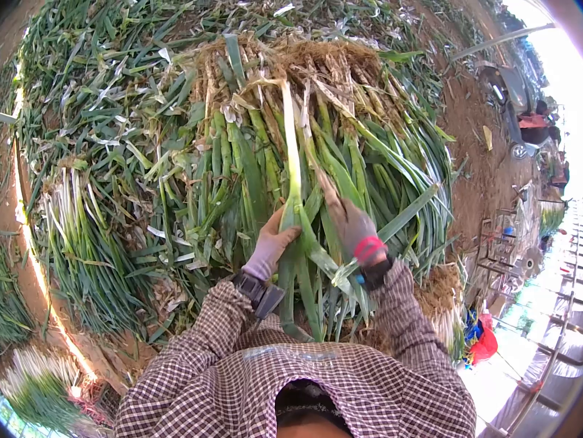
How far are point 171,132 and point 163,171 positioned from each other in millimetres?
184

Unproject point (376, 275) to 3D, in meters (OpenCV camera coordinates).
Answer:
(0.160, 0.105, 0.391)

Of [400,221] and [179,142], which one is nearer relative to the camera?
[400,221]

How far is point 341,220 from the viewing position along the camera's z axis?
0.440 metres

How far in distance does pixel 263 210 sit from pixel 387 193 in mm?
391

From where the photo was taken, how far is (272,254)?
1.370 ft

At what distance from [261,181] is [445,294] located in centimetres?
151.6

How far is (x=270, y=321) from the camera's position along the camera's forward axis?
543 mm

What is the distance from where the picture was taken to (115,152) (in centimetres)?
83.1

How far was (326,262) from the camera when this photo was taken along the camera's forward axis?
474mm

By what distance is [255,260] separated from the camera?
0.408 metres

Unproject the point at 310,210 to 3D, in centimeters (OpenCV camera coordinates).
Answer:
(5.0, -2.2, 59.1)

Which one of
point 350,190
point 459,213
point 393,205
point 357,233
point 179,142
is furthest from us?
point 459,213

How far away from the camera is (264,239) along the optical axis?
0.433 m

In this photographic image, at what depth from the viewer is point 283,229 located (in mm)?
458

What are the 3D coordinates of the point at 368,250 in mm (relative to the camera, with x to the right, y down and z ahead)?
(148, 59, 411)

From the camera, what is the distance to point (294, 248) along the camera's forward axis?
457 mm

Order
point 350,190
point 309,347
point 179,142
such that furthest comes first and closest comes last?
point 179,142, point 350,190, point 309,347

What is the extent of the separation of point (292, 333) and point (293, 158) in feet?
1.278

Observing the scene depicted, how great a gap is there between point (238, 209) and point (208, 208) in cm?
9.7

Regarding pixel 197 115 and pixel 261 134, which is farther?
pixel 197 115

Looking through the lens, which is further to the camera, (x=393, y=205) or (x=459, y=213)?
(x=459, y=213)

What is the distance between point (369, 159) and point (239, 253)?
1.585 feet
